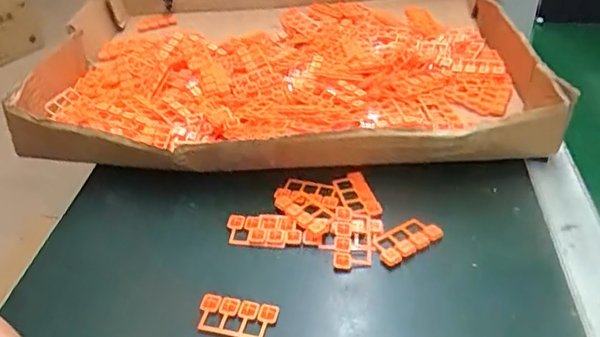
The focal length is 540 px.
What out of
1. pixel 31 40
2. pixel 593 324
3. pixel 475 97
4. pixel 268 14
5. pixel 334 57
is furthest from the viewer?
pixel 31 40

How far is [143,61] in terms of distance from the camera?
0.614 metres

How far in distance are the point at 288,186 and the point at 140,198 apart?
0.425 feet

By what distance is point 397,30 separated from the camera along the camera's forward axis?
644mm

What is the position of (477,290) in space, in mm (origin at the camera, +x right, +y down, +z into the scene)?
(124, 85, 385)

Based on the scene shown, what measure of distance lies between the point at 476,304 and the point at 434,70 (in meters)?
0.284

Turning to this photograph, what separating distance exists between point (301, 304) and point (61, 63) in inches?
74.97

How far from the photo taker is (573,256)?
1.334 feet

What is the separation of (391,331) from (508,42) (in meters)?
0.338

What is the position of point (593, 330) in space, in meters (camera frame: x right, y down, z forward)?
(0.188, 0.103, 0.356)

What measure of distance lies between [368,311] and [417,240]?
73mm

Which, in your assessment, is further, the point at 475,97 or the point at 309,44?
the point at 309,44

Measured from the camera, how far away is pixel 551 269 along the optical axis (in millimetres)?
397

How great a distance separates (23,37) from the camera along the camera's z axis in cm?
198.2

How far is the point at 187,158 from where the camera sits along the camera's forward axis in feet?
1.481

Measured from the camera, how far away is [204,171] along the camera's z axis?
0.471 m

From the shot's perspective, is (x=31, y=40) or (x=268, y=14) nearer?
(x=268, y=14)

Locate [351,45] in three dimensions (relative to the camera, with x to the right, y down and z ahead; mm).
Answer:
(60, -144, 629)

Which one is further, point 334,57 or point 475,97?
point 334,57

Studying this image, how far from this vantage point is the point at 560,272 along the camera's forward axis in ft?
1.294

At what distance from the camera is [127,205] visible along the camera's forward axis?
46.4 cm

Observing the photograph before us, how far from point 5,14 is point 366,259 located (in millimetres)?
2061

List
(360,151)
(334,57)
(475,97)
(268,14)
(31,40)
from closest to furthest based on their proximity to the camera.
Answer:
1. (360,151)
2. (475,97)
3. (334,57)
4. (268,14)
5. (31,40)
